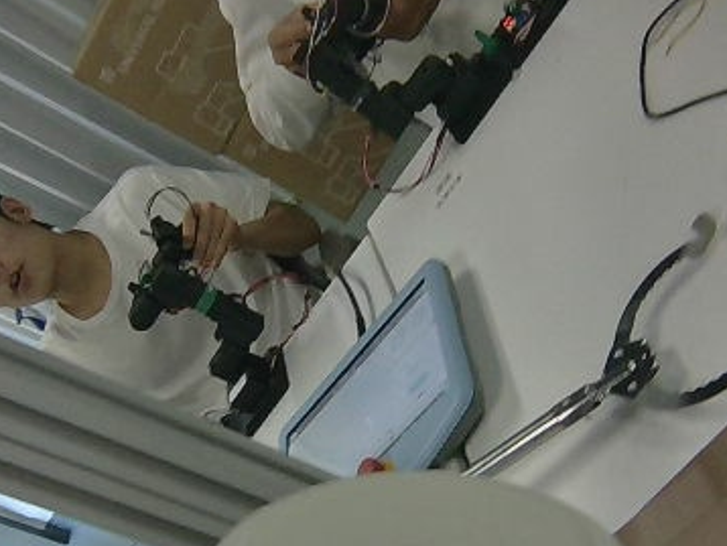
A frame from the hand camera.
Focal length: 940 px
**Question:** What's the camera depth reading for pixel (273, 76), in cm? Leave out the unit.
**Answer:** 144.8

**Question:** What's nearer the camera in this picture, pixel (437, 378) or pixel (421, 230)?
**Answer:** pixel (437, 378)

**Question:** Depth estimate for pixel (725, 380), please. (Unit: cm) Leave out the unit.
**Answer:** 61.5

